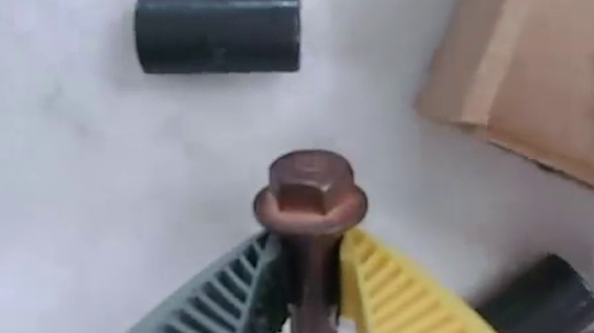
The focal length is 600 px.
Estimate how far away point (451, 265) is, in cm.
15.3
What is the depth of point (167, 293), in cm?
15.0
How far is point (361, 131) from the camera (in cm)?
14.9
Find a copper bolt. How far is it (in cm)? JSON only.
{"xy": [311, 198], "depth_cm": 11.3}
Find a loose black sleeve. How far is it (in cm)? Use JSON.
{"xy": [218, 32], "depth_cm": 13.0}
